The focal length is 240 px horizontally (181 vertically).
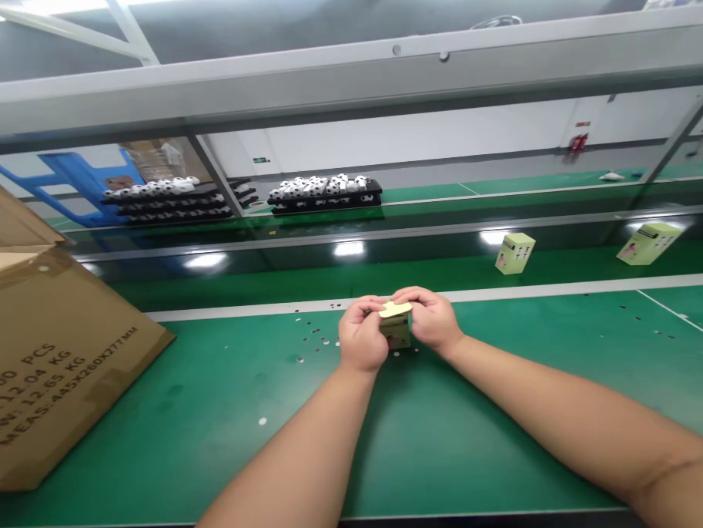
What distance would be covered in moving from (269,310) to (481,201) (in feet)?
3.880

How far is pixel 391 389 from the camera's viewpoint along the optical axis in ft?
1.163

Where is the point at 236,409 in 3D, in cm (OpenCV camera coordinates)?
(-17.1, 28.8, 38.3)

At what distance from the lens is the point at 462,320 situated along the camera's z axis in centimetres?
46.5

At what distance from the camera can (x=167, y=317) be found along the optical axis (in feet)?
1.994

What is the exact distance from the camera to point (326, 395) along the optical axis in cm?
29.9

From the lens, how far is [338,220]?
1.268 metres

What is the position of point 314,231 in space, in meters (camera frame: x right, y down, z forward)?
(-0.198, -0.238, 1.327)

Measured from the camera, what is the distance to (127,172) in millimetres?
1358

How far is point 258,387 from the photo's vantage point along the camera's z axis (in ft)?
1.337

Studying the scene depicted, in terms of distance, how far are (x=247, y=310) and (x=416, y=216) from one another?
979 millimetres

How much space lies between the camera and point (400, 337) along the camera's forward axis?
38.8cm

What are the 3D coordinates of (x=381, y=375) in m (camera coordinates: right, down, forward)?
(0.049, 0.234, 0.383)

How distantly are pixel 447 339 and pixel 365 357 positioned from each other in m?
0.112

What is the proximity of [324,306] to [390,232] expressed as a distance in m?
0.587

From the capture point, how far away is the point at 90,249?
143.1 centimetres

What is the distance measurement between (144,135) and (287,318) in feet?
3.267

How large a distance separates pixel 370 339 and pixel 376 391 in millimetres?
133
